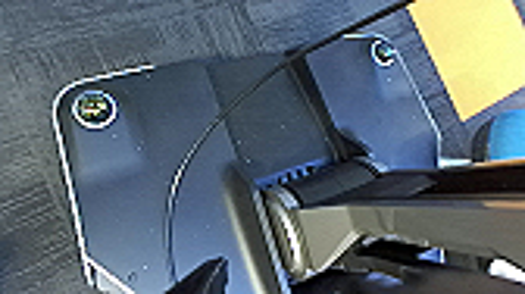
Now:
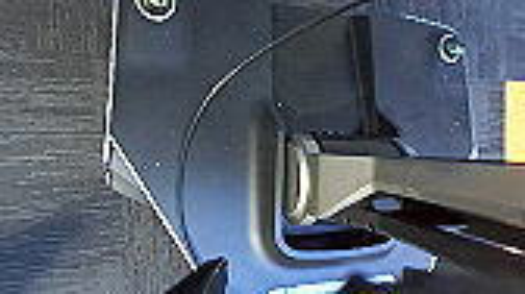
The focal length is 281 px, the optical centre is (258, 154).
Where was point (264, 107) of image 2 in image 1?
[232, 171]
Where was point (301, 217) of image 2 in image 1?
[303, 270]
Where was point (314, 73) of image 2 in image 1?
[268, 118]
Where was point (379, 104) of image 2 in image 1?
[339, 127]
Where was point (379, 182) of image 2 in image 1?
[361, 228]
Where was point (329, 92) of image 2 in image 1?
[289, 130]
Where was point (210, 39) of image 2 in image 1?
[160, 124]
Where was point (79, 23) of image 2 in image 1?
[26, 139]
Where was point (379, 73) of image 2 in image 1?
[328, 98]
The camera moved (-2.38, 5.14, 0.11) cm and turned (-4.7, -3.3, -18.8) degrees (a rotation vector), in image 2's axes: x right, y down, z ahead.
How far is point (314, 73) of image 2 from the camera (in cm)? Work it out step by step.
Match in image 1: (268, 118)
Lens distortion: small
Corrected for the turn = (268, 118) rotated by (4.7, 3.3, 18.8) degrees = (299, 102)
Parallax in y = 102 − 73 = 29 px
Pixels from centre = 102 − 154 = -52 px
Depth = (focal length × move down − pixels from centre × move ahead) ÷ parallax = (281 × 5.14 − (-52) × 0.11) ÷ 29 = (1444.34 − (-5.72)) ÷ 29 = 1450.06 ÷ 29 = 50.0 cm
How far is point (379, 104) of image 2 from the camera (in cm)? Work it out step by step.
Match in image 1: (339, 127)
Lens distortion: small
Corrected for the turn = (339, 127) rotated by (4.7, 3.3, 18.8) degrees = (366, 134)
Parallax in y = 134 − 104 = 30 px
Pixels from centre = 134 − 154 = -20 px
Depth = (focal length × move down − pixels from centre × move ahead) ÷ parallax = (281 × 5.14 − (-20) × 0.11) ÷ 30 = (1444.34 − (-2.2)) ÷ 30 = 1446.54 ÷ 30 = 48.2 cm
